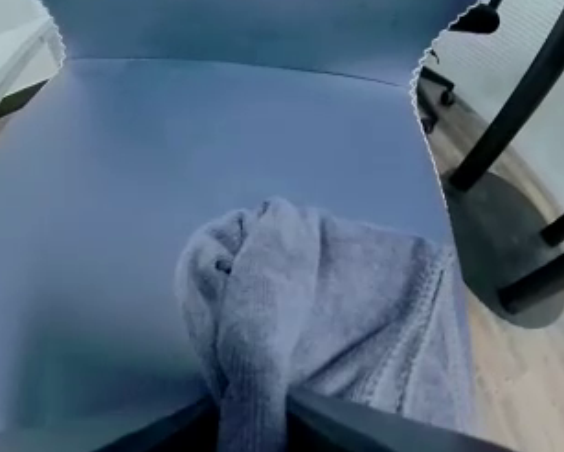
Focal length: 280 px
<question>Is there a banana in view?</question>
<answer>No, there is no banana in view.</answer>
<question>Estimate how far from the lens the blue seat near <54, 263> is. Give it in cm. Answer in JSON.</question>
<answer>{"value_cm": 12.3}</answer>
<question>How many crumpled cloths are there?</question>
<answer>Just one</answer>
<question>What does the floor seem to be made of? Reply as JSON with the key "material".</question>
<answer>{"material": "wood"}</answer>
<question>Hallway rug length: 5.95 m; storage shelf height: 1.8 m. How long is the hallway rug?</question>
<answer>5.95 m</answer>
